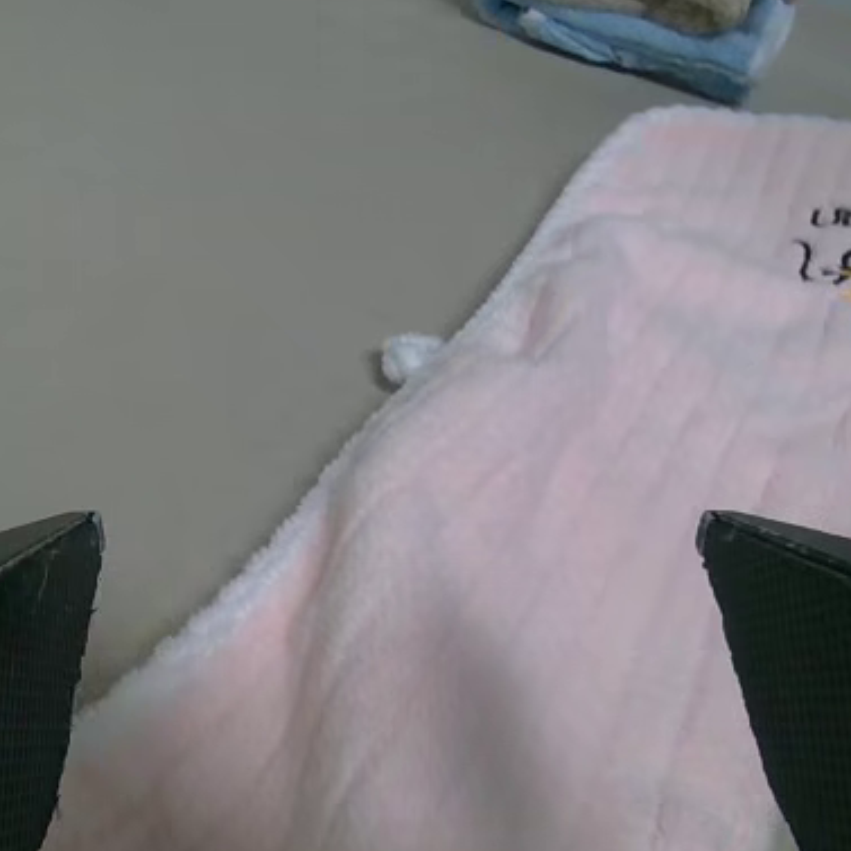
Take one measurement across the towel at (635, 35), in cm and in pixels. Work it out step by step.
Actual size: about 15.3 cm
Endpoints: (480, 19), (779, 51)
Apparent size = sqrt((779 - 480)^2 + (51 - 19)^2) = 301 px
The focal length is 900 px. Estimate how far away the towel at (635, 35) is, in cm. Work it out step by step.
Depth = focal length * actual size / apparent size = 900 * 15.3 / 301 = 45.7 cm
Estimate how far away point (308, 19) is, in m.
0.453
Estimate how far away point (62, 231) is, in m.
0.274
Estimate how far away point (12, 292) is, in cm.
24.9
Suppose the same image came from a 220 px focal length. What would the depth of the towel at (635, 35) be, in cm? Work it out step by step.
Depth = focal length * actual size / apparent size = 220 * 15.3 / 301 = 11.2 cm
